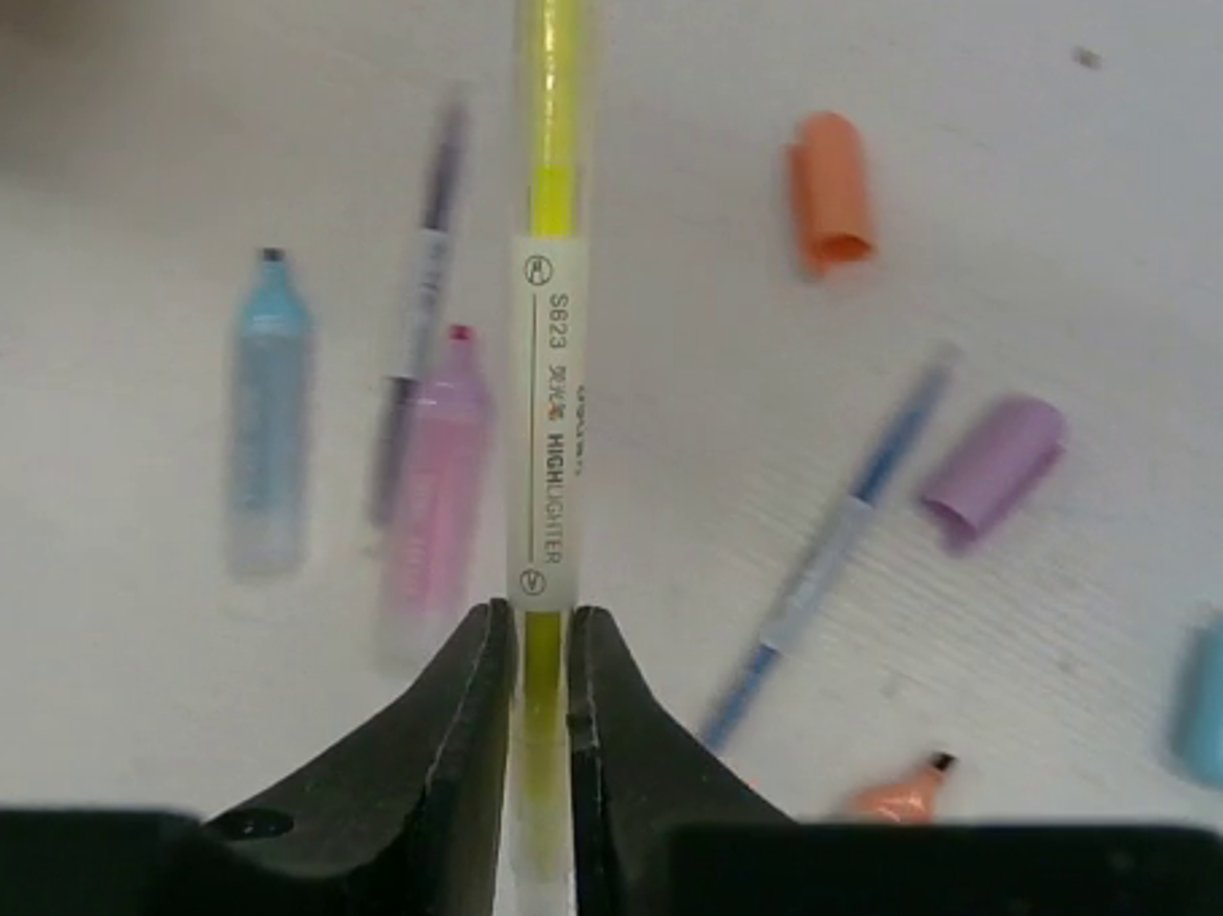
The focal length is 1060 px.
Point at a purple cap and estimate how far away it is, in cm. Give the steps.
Location: (1014, 443)
Edges: (965, 443), (1023, 496)
Span in pixels = sqrt((1023 - 965)^2 + (496 - 443)^2) = 79 px
True span ≈ 2.1 cm
Depth = focal length * true span / span in pixels = 1060 * 2.1 / 79 = 28.2 cm
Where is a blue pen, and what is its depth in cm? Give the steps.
Location: (273, 335)
Edges: (261, 573), (276, 250)
Span in pixels = sqrt((276 - 261)^2 + (573 - 250)^2) = 323 px
True span ≈ 10.4 cm
Depth = focal length * true span / span in pixels = 1060 * 10.4 / 323 = 34.1 cm
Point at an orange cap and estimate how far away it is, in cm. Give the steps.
Location: (831, 187)
Edges: (818, 113), (839, 262)
Span in pixels = sqrt((839 - 818)^2 + (262 - 113)^2) = 150 px
True span ≈ 4.3 cm
Depth = focal length * true span / span in pixels = 1060 * 4.3 / 150 = 30.4 cm
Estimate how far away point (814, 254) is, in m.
0.31
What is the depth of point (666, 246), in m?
0.33
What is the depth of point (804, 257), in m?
0.32
